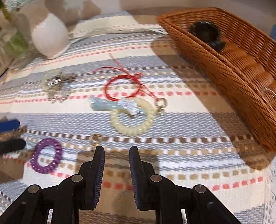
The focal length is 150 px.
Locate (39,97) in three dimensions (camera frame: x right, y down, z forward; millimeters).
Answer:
(-193, -30, 237)

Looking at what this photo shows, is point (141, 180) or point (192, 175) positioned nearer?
point (141, 180)

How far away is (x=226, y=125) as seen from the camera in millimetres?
156

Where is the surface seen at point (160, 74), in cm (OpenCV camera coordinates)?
(3.6, -5.7, 21.9)

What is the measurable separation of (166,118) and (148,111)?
0.025m

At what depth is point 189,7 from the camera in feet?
0.960

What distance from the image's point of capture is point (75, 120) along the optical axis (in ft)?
0.631

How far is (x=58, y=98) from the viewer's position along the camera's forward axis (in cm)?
22.4

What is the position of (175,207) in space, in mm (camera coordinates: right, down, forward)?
(20, 46, 57)

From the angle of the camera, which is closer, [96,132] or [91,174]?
[91,174]

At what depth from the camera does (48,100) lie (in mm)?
227

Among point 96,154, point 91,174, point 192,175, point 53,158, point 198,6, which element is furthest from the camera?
point 198,6

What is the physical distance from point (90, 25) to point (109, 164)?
35.9cm

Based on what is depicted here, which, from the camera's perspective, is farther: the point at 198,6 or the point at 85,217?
the point at 198,6

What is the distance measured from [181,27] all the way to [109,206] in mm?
301

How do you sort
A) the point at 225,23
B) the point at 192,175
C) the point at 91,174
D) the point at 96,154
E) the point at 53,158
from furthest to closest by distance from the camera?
the point at 225,23 > the point at 53,158 > the point at 192,175 > the point at 96,154 > the point at 91,174

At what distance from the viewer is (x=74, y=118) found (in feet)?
0.640

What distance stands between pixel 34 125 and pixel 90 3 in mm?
354

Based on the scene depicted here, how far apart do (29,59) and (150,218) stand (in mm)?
505

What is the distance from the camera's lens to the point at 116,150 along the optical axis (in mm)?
160

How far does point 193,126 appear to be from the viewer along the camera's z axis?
164 millimetres

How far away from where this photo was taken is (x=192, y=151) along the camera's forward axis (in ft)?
0.484

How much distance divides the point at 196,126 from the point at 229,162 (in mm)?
59
